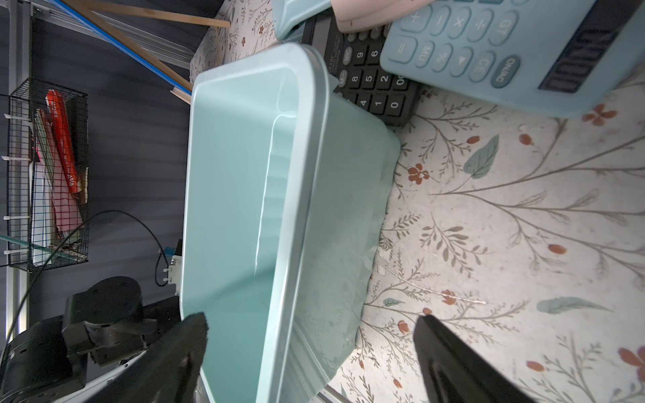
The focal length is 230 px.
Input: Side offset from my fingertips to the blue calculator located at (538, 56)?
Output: Best guess: 13.5 centimetres right.
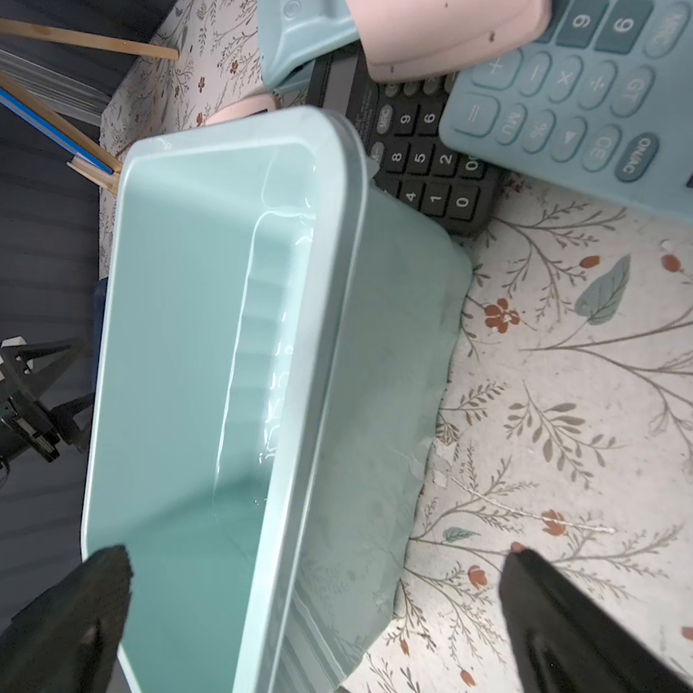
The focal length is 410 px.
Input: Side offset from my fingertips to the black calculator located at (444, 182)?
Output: Best guess: 7.2 centimetres right.
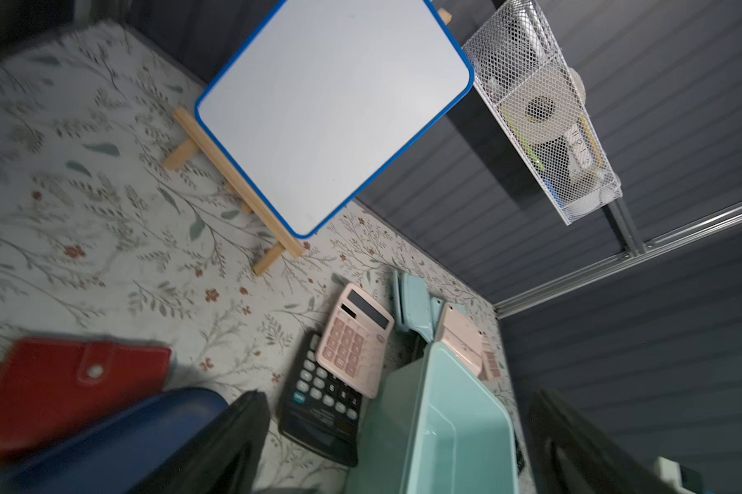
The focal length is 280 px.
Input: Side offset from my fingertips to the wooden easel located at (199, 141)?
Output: Best guess: 25.0 centimetres left.
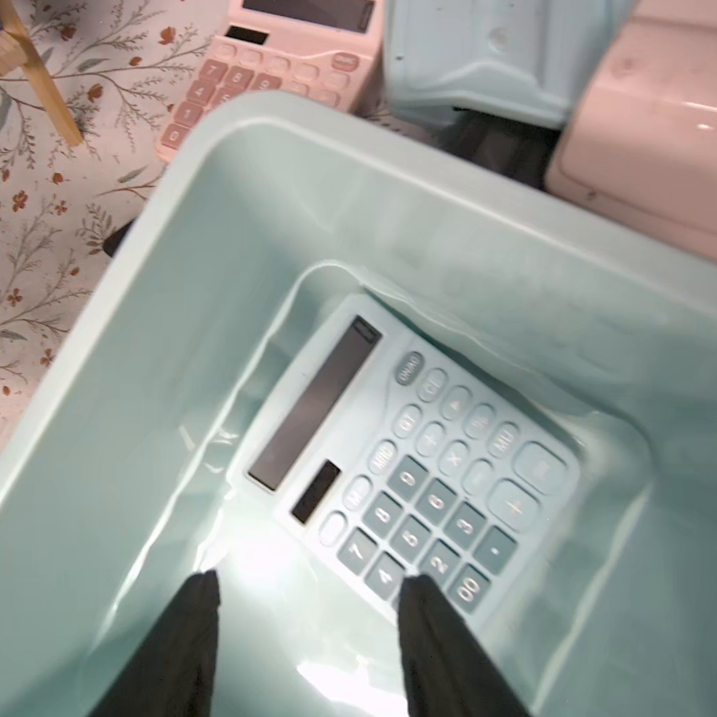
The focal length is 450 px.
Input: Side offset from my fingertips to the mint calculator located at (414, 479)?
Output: Best guess: 5.0 centimetres right.
